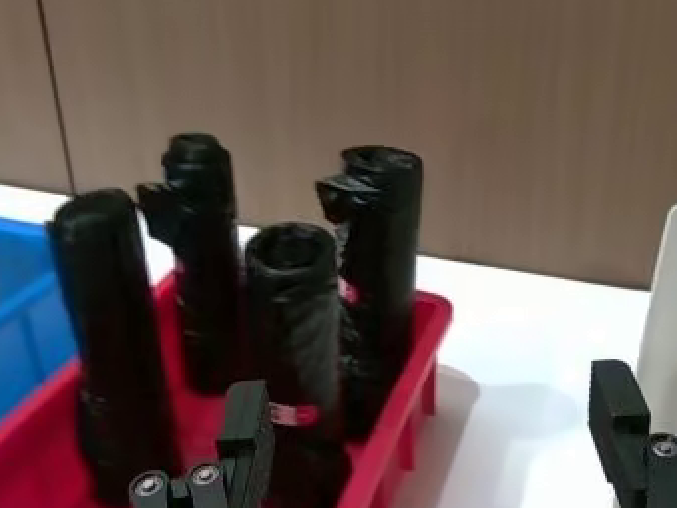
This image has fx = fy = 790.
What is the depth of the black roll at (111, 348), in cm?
36.0
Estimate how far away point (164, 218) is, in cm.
43.9
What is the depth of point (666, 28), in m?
0.535
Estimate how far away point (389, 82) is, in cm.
61.1
